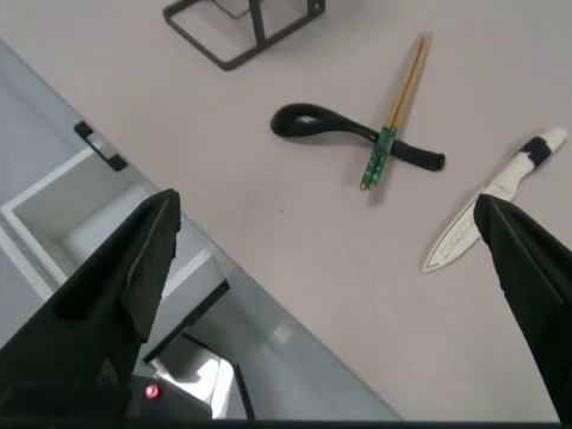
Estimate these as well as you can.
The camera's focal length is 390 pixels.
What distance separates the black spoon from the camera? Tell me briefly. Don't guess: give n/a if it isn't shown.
35.9 centimeters or so.
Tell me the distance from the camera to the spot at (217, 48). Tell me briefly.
That's 43.0 centimeters.
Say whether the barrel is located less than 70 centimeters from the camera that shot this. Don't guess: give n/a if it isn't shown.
n/a
